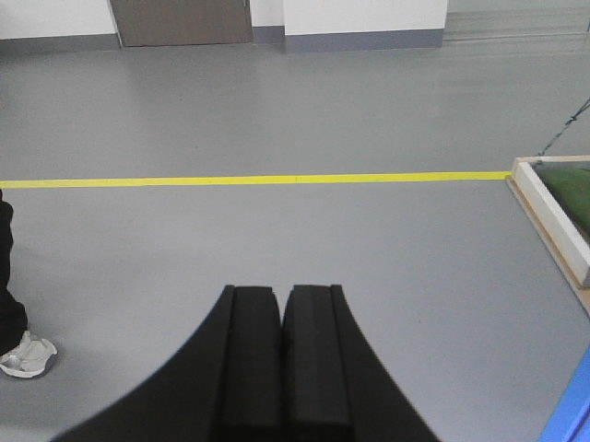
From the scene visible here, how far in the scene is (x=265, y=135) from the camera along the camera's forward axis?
2.075m

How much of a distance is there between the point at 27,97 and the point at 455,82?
94.15 inches

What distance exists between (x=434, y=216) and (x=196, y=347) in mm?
1504

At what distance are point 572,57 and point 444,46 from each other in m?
0.687

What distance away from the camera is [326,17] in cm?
284.1

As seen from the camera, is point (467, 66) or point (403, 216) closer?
point (403, 216)

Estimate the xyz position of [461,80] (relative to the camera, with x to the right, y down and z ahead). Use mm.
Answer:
(929, -631, 2409)

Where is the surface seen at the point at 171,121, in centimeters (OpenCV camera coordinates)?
(-56.5, -39.6, 227.6)

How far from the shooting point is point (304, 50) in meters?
2.967

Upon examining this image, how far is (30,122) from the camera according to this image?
2374mm

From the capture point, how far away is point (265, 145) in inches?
78.85

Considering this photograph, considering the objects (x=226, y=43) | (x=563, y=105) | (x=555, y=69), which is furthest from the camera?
(x=226, y=43)

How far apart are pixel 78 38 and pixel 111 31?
0.805 feet

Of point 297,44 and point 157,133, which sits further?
point 297,44

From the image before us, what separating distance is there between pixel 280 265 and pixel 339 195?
1.330ft

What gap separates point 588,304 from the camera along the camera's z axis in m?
1.171

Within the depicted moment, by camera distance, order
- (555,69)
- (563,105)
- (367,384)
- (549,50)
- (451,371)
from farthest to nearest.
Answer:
(549,50)
(555,69)
(563,105)
(451,371)
(367,384)

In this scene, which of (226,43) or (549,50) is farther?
(226,43)

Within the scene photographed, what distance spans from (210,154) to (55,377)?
108.7 cm

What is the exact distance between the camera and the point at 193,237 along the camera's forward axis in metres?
1.526

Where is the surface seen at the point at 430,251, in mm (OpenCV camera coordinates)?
(440, 156, 1380)

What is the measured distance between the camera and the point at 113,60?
10.061 feet

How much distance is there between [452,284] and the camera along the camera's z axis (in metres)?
1.270
